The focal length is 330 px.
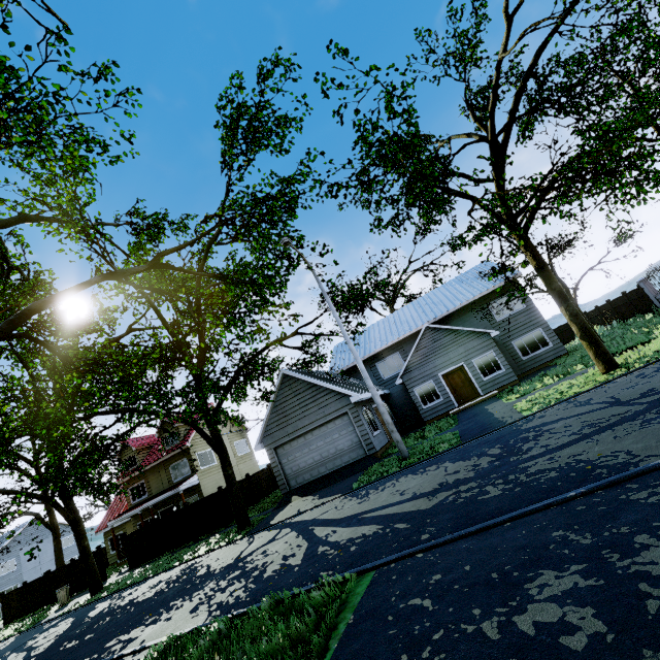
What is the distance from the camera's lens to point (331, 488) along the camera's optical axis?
15.1 metres

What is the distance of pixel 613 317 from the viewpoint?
25.8 meters

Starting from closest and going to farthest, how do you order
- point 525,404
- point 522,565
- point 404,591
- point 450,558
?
point 522,565 → point 404,591 → point 450,558 → point 525,404

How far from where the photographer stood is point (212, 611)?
22.8 feet

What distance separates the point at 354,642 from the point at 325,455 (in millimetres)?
14735

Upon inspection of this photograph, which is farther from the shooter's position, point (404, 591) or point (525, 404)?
point (525, 404)

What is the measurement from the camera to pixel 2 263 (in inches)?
623

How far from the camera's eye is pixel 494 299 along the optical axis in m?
23.1

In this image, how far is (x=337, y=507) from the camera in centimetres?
1095

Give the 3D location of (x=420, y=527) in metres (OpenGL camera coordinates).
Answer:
(1.65, -3.62, -6.04)

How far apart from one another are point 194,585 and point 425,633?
9.55 metres

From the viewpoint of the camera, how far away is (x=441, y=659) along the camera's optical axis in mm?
2754

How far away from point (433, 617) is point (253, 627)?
3207 mm

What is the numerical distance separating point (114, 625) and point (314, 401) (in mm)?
11274

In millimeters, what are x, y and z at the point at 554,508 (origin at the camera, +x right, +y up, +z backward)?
(3048, -2431, -4484)

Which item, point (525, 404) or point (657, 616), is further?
point (525, 404)

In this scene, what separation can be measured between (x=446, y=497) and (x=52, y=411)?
13.3 m

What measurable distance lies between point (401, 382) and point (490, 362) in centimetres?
546

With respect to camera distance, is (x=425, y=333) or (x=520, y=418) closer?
(x=520, y=418)

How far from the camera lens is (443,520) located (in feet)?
19.2

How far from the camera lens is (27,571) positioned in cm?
4344

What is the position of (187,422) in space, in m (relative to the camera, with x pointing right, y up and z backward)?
(-7.28, -4.71, -16.83)

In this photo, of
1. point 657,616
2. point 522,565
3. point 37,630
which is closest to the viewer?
point 657,616
